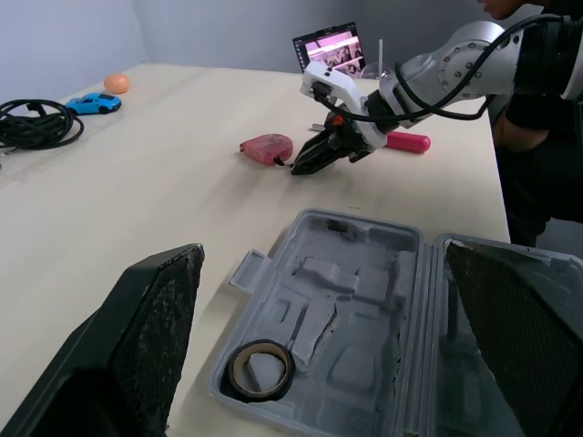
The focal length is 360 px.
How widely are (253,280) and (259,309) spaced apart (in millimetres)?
28

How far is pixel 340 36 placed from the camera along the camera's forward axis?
3.436 feet

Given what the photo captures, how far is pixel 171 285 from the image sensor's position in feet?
0.255

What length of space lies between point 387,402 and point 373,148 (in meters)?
0.266

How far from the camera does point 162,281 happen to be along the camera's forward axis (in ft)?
0.239

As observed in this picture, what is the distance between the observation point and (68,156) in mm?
510

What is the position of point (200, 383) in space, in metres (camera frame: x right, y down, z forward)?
(-0.060, 0.112, 0.237)

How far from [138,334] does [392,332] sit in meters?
0.222

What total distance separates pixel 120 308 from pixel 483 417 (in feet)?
0.741

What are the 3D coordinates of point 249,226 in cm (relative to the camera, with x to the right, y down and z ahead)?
(-4.4, 1.1, 36.8)

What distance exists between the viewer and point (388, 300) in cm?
27.5

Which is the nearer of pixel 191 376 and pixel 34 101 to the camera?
pixel 191 376

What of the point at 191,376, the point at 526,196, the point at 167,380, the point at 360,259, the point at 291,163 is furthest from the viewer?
the point at 526,196

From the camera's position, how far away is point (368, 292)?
0.934ft

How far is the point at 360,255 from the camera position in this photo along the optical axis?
12.53 inches

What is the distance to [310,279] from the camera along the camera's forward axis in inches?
11.62

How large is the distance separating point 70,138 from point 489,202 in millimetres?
583

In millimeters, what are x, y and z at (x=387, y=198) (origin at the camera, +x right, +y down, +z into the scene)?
(105, -18, 397)

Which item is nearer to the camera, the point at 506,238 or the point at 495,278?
the point at 495,278

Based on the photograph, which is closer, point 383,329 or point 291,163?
point 383,329

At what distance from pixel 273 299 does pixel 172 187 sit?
0.226 m

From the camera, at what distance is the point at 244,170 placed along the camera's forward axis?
45.8 centimetres

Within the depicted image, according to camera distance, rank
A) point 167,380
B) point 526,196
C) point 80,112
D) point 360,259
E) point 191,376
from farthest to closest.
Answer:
point 526,196 > point 80,112 > point 360,259 > point 191,376 > point 167,380
